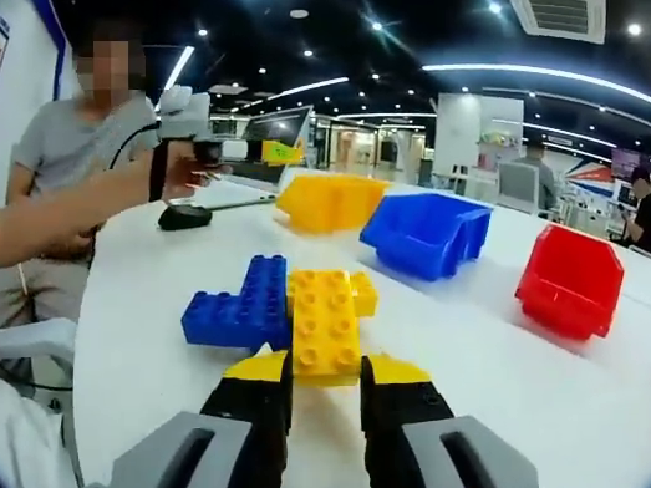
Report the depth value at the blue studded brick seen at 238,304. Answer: 0.159m
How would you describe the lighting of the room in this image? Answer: The room is brightly lit by ceiling lights set against a dark ceiling.
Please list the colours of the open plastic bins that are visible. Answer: Yellow, blue and red
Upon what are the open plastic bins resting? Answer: A white table
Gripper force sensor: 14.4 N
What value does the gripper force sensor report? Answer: The gripper force sensor reports 14.4 N.
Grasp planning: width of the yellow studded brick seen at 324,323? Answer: 0.032m
